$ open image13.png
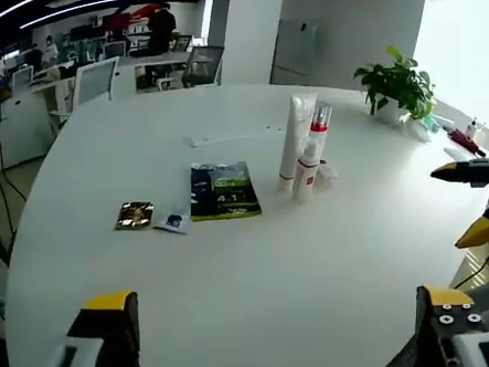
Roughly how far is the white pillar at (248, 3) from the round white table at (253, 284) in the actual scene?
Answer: 3030 mm
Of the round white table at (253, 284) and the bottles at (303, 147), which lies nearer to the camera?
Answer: the round white table
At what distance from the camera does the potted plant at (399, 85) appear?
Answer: 781 mm
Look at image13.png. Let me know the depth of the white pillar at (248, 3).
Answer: 2221 mm
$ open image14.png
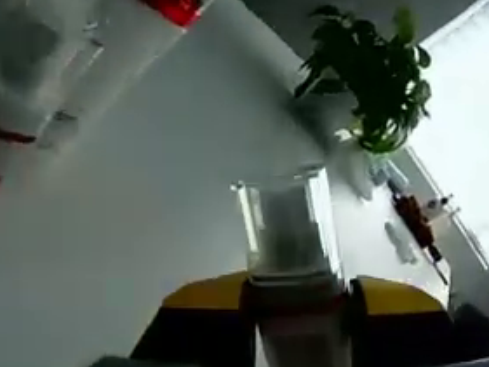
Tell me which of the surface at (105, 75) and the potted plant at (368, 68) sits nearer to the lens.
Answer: the surface at (105, 75)
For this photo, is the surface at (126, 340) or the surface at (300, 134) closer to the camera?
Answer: the surface at (126, 340)
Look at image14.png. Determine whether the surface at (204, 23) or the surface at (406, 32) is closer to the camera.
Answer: the surface at (204, 23)
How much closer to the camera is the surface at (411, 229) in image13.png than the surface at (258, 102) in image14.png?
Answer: 254 mm
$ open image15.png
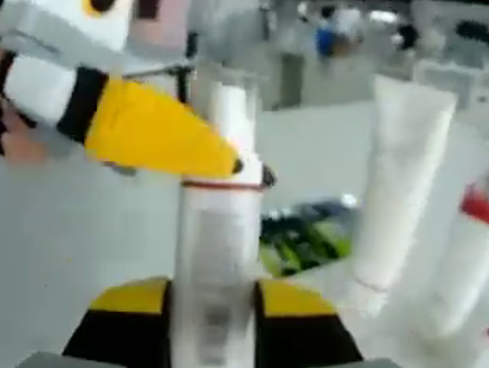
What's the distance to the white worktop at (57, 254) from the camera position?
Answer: 299 mm
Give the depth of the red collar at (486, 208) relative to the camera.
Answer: 166 mm
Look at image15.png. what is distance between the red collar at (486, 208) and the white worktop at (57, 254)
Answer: 369 mm
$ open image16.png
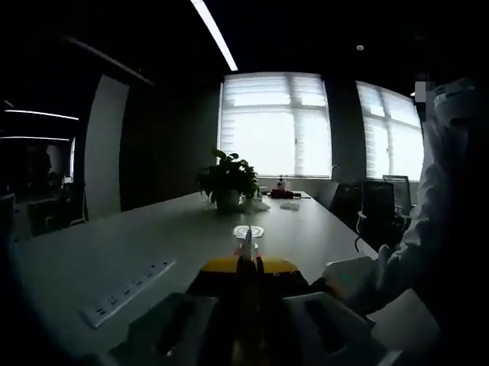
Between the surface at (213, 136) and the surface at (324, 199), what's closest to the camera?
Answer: the surface at (324, 199)
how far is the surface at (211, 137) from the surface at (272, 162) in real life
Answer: 1023 mm
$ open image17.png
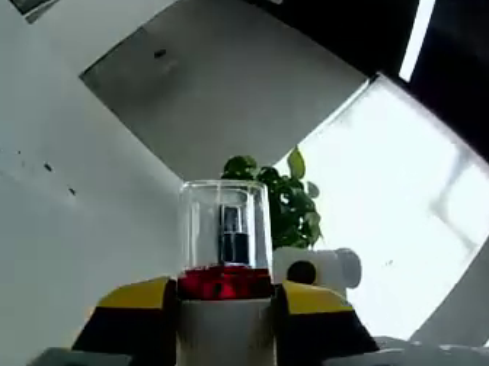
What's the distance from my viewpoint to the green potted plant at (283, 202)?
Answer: 805 mm
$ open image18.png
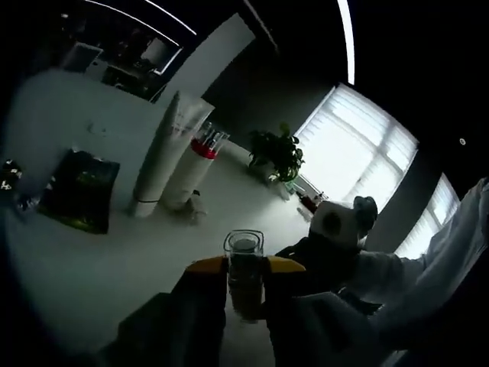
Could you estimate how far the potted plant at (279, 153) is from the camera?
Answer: 907 mm
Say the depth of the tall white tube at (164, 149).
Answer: 162 mm
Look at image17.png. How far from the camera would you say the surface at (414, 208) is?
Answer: 2168 mm
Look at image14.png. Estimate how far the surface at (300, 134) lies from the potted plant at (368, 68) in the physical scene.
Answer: 235 mm
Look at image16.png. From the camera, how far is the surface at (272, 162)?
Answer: 2366 mm
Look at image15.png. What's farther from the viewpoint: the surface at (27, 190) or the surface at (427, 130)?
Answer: the surface at (27, 190)
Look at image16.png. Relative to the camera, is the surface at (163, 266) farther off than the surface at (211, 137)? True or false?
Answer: false
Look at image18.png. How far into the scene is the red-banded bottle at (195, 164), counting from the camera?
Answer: 230 mm
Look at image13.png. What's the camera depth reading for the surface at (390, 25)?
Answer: 1769 mm
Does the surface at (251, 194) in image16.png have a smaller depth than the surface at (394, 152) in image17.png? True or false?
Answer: true
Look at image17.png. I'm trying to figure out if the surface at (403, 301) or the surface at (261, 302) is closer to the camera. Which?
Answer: the surface at (261, 302)
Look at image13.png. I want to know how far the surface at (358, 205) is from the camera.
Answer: 415 mm
